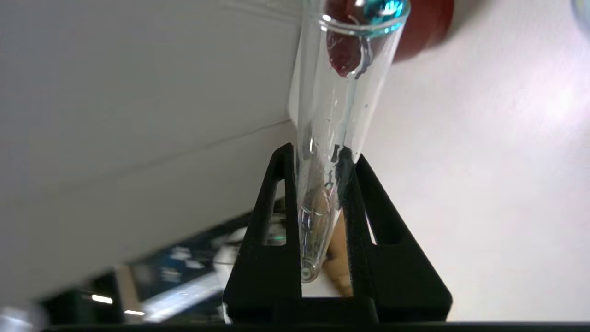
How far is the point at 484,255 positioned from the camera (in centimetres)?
29.4

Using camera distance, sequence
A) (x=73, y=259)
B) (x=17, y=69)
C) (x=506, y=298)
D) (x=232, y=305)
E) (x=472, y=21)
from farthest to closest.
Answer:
1. (x=73, y=259)
2. (x=17, y=69)
3. (x=506, y=298)
4. (x=472, y=21)
5. (x=232, y=305)

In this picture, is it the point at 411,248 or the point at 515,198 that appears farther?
the point at 515,198

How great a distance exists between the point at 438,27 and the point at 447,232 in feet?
0.701

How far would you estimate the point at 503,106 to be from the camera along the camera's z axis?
23.6cm

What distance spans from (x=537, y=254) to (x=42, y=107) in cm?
55.2

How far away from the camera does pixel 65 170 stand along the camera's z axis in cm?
45.9

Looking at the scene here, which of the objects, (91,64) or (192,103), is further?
(192,103)

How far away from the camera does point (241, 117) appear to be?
1.861ft

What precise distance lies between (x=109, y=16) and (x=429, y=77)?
0.348 meters

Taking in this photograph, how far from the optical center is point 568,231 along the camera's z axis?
222 mm

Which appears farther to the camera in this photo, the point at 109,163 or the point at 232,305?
the point at 109,163

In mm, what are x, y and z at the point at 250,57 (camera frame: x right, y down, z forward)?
(-66, -167, 468)

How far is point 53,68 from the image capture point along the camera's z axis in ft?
1.114

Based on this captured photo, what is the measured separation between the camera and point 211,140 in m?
0.574

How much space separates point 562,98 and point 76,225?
0.720 meters

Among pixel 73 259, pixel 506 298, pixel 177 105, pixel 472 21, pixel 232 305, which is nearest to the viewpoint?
pixel 232 305

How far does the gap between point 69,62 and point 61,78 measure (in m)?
0.025

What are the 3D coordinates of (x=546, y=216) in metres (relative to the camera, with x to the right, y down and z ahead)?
(0.201, 0.041, 0.232)

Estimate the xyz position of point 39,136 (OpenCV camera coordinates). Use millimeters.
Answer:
(-340, -37, 396)

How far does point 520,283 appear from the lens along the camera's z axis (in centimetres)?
26.9

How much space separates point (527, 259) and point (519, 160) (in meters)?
0.091

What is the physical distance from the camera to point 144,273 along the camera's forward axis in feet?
8.845
